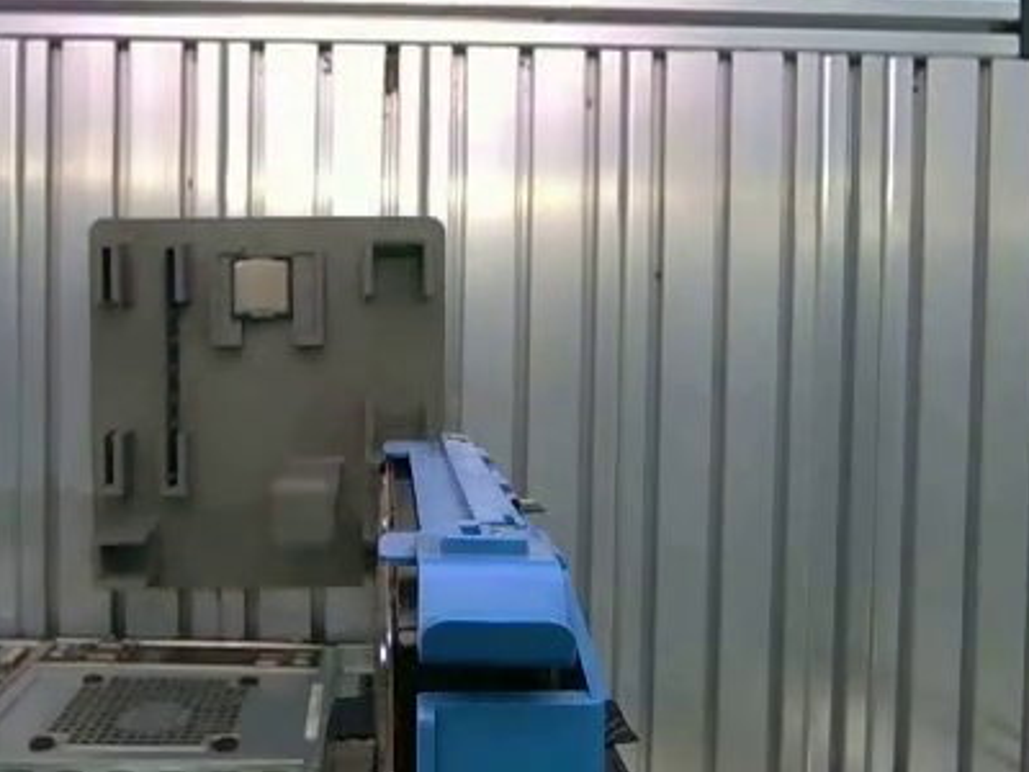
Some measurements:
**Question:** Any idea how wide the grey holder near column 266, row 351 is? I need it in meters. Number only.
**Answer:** 0.21

